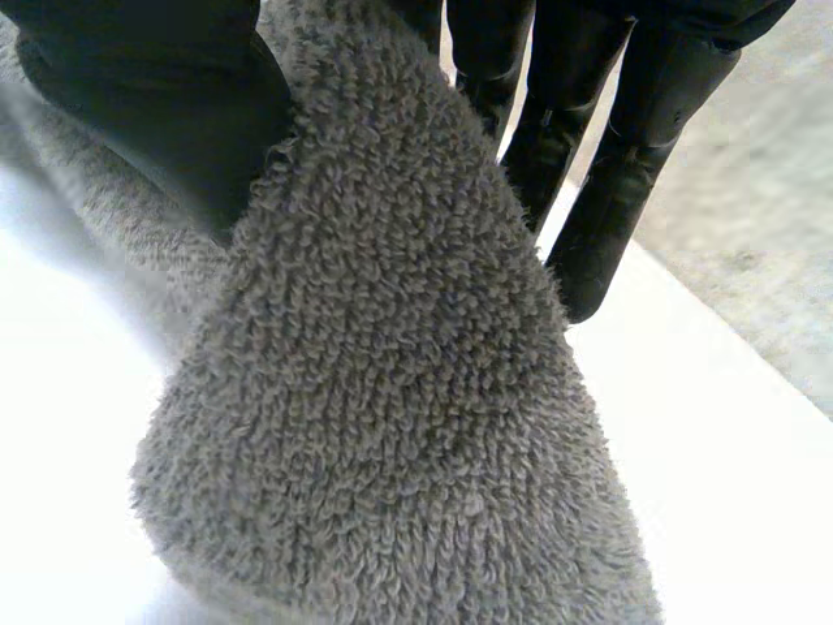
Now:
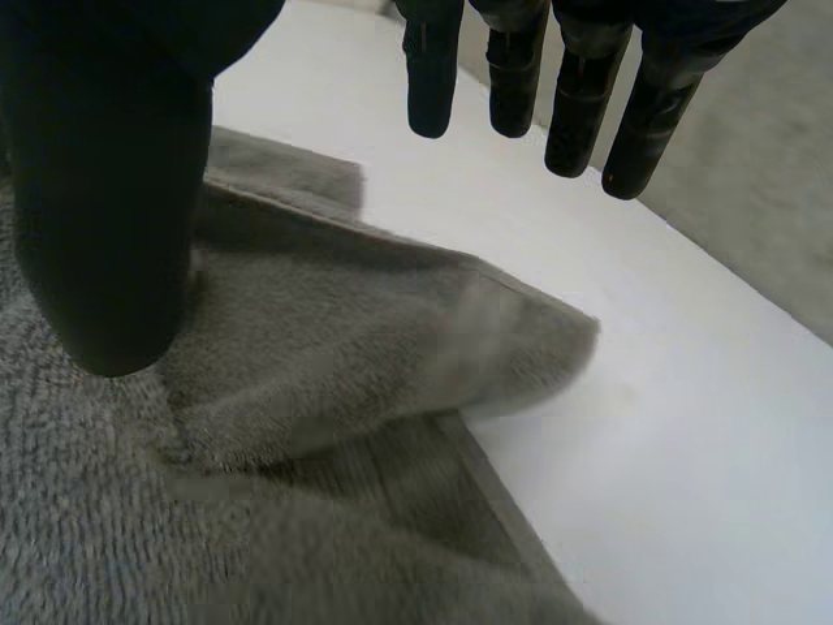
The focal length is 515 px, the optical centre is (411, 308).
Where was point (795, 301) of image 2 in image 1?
[710, 295]
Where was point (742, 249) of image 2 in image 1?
[670, 247]
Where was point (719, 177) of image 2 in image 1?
[655, 182]
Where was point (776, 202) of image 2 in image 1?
[701, 208]
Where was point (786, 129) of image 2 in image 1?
[713, 145]
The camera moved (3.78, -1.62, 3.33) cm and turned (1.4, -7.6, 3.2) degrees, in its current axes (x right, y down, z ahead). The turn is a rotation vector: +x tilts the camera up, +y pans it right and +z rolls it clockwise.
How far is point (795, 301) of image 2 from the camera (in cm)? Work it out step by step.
In image 1: (710, 295)
Lens distortion: small
Without the rotation = (710, 295) rotated by (-1.4, 7.6, -3.2) degrees = (808, 287)
Parallax in y = 287 - 301 = -14 px
Pixels from centre = 287 - 308 = -21 px
Depth = (focal length × move down - pixels from centre × move ahead) / parallax = (515 × (-1.62) - (-21) × 3.33) / (-14) = (-834.3 - (-69.93)) / (-14) = -764.37 / (-14) = 54.6 cm
